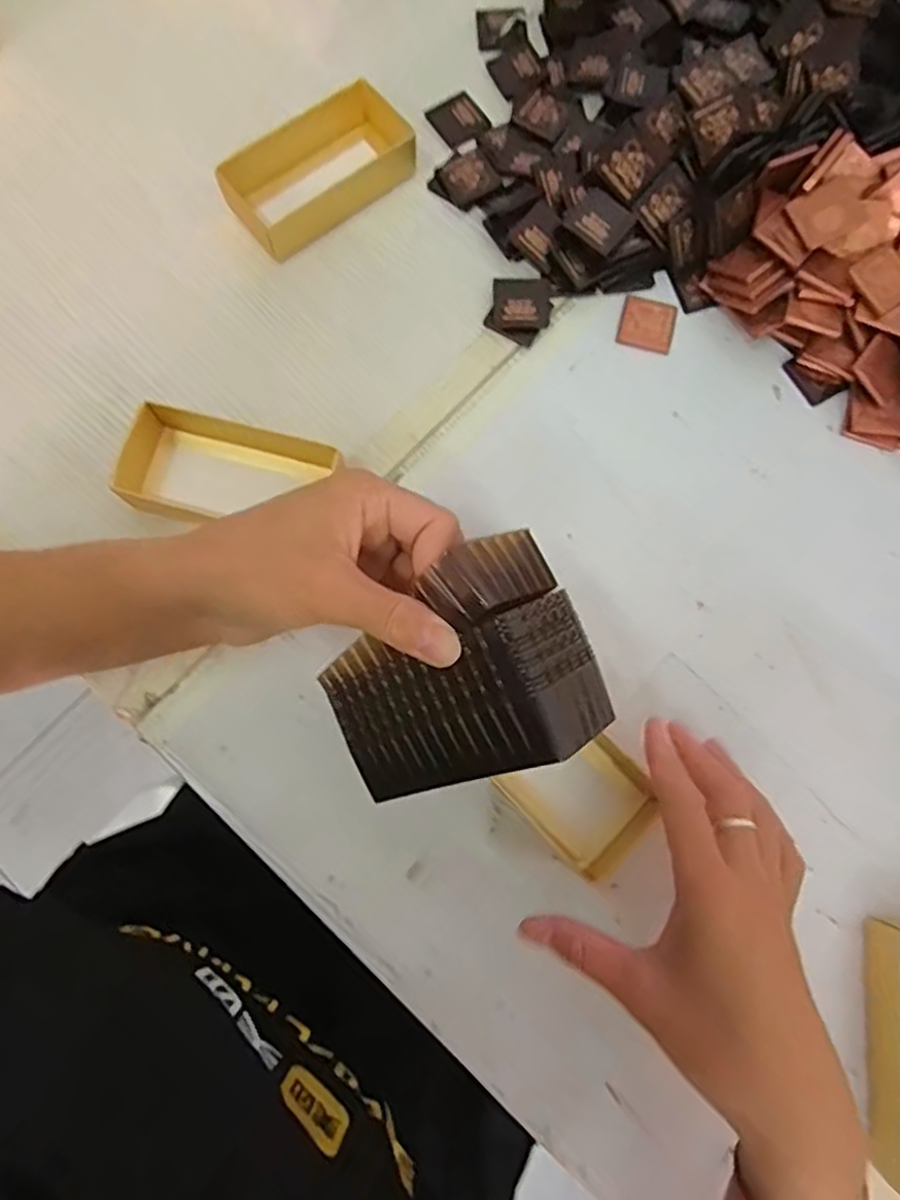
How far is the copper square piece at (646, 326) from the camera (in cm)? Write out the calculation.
Edges: (619, 318), (674, 332)
True span ≈ 3.6 cm
Span in pixels = √((674 - 619)² + (332 - 318)²) = 57 px
Focal length ≈ 670 px
Distance = focal length · true span / span in pixels = 670 · 3.6 / 57 = 42.3 cm
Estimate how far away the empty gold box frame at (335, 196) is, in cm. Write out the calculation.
Edges: (239, 220), (400, 115)
True span ≈ 12.2 cm
Span in pixels = √((400 - 239)² + (220 - 115)²) = 192 px
Distance = focal length · true span / span in pixels = 670 · 12.2 / 192 = 42.6 cm
